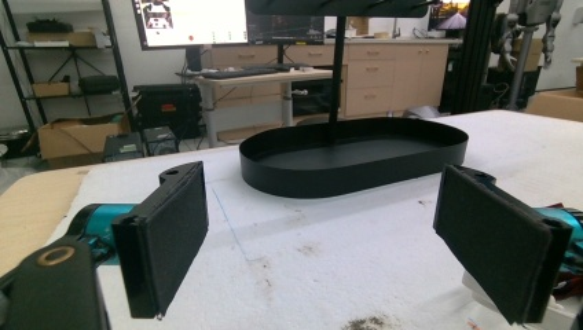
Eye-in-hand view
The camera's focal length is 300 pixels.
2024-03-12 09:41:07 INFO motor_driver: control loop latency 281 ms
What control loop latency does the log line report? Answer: The log line reports a control loop latency of 281 ms.
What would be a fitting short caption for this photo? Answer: Robot gripper facing a black oval tray
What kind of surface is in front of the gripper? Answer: It is a white tabletop with some dark smudges on it.
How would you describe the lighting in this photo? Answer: Bright, even indoor lighting
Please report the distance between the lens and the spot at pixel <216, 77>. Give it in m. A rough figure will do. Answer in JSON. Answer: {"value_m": 1.5}
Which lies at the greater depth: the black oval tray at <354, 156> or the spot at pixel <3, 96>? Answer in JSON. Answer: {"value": "spot at pixel <3, 96>"}
